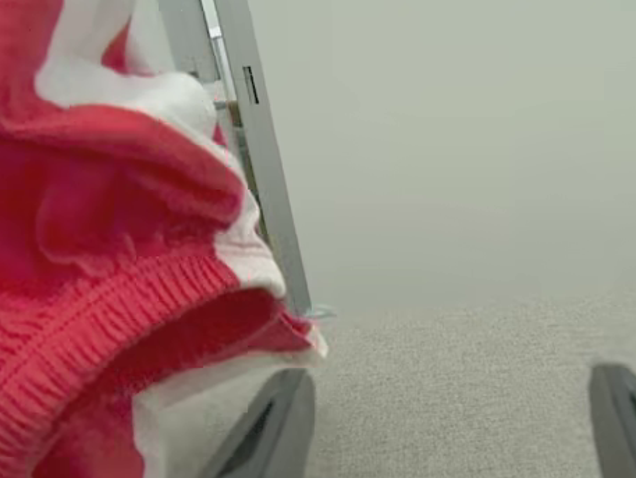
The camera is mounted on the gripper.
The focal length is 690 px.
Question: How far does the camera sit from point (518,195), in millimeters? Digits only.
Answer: 715

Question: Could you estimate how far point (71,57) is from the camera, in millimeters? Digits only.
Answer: 184

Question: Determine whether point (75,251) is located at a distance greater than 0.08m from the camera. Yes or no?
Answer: yes

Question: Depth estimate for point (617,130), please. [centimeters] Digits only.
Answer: 67.9

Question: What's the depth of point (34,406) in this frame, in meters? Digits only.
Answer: 0.170

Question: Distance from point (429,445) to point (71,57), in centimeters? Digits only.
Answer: 21.2

